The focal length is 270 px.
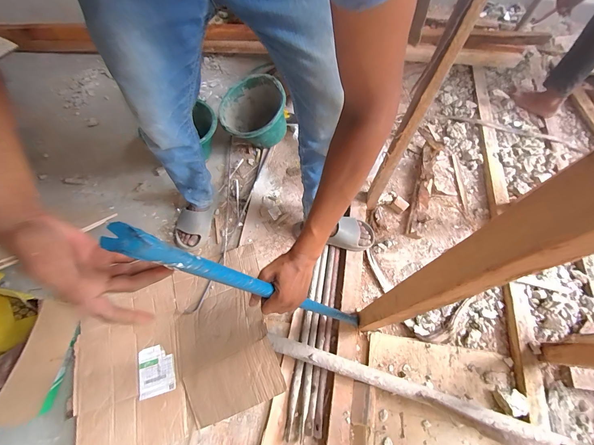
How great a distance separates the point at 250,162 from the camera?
1.169m

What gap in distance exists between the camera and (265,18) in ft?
1.548

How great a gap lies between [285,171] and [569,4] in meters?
1.322

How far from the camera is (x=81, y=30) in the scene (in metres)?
1.398

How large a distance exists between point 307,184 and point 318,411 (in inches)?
25.25

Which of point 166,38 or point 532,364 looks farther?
point 532,364

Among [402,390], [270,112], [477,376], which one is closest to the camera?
[402,390]

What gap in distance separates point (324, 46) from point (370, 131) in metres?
0.261

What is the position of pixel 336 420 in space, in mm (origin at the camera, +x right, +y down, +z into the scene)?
(108, 541, 740)

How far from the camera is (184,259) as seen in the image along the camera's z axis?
1.006 ft

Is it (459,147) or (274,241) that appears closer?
(274,241)

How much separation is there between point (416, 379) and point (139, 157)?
1.373m

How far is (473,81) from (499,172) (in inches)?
21.64

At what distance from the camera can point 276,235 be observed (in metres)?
1.021

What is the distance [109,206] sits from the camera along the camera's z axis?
105.6 centimetres

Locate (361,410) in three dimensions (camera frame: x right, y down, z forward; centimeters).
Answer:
(17.7, 51.6, 74.2)

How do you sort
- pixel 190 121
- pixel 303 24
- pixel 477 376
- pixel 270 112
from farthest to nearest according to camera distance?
pixel 270 112, pixel 477 376, pixel 190 121, pixel 303 24

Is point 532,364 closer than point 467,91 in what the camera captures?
Yes

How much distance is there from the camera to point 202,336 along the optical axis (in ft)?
2.758

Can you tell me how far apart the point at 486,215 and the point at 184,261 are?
45.40 inches

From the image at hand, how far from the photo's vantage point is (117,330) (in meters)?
0.843

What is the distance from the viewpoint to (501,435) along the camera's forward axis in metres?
0.570

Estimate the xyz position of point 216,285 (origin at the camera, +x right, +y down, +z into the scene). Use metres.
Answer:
(-0.273, 0.214, 0.930)
